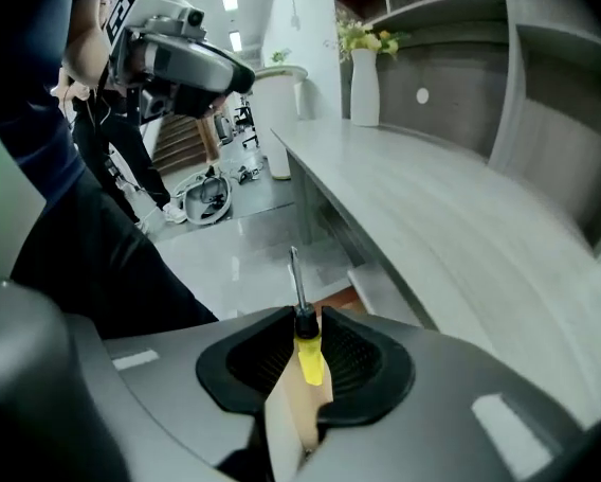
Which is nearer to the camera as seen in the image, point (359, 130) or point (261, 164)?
point (359, 130)

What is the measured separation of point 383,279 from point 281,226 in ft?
2.41

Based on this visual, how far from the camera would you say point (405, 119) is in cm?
40.4

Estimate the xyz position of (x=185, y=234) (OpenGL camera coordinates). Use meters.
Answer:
(-0.736, 0.032, -0.909)

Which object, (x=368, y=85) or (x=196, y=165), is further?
(x=196, y=165)

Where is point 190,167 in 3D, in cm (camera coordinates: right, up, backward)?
(-175.8, 113.6, -213.1)

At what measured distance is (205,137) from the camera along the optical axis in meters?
1.98

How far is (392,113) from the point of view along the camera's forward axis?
449mm

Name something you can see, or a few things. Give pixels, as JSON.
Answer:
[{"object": "screwdriver", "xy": [306, 357]}]

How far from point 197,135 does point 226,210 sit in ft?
7.94

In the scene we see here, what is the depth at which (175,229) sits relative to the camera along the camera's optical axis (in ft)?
3.13

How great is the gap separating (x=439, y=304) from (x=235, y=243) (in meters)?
0.86

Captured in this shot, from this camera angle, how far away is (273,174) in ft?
3.85

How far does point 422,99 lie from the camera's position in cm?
30.8

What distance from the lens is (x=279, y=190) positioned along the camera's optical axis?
1.09 metres

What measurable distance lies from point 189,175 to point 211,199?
1369 mm

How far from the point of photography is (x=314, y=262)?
2.326ft

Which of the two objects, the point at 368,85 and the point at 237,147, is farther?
the point at 237,147
